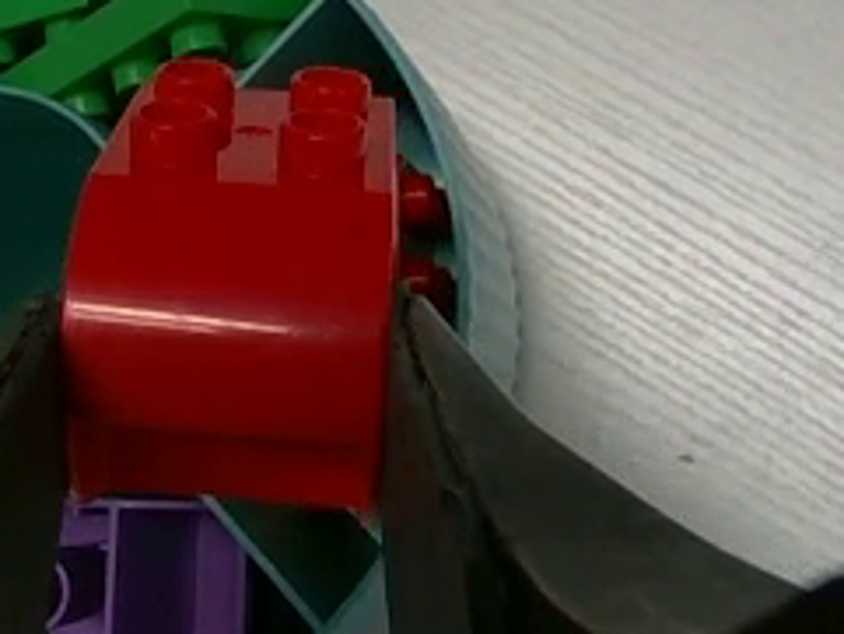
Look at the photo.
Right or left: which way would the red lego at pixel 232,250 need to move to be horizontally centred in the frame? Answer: right
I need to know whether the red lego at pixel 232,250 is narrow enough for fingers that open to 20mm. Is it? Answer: no
